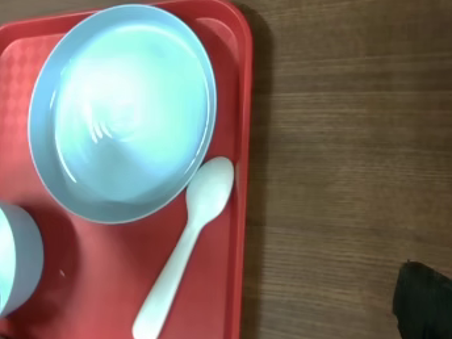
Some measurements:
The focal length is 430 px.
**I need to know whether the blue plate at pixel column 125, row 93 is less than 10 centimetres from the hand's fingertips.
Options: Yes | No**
No

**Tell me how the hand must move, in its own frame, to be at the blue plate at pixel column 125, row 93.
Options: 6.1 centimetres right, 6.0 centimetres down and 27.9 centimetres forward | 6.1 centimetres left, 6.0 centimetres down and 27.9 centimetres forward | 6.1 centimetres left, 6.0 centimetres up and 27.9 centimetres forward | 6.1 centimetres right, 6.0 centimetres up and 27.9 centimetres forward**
6.1 centimetres left, 6.0 centimetres down and 27.9 centimetres forward

